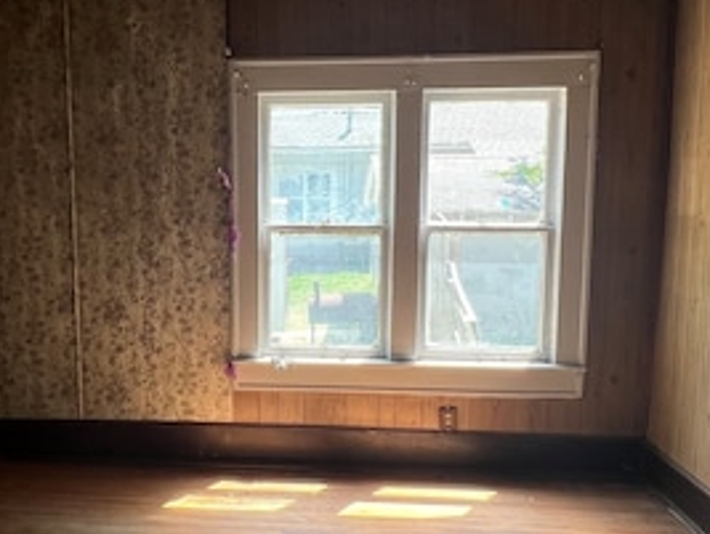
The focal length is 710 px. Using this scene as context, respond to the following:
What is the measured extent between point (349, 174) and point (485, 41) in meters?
0.88

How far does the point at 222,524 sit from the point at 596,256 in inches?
83.4

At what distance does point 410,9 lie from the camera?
336 centimetres

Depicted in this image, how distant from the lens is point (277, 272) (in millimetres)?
3569

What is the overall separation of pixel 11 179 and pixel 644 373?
3.26m

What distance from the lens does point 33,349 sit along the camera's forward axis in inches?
137

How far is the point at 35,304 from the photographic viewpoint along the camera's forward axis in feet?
11.3

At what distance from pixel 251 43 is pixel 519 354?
2014 millimetres

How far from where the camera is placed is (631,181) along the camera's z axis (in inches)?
139

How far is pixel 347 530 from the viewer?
9.82 feet

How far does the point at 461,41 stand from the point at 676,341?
1.67 m

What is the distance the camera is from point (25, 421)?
139 inches

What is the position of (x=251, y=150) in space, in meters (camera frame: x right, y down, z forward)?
(-0.53, -0.58, 3.41)

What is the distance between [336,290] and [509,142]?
1103 millimetres

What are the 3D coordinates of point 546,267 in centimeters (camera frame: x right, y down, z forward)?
(88, -1, 362)

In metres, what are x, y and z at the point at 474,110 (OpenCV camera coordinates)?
(0.54, -0.76, 3.50)

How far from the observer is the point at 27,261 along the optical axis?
342cm

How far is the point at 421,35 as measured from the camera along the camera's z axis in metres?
3.38
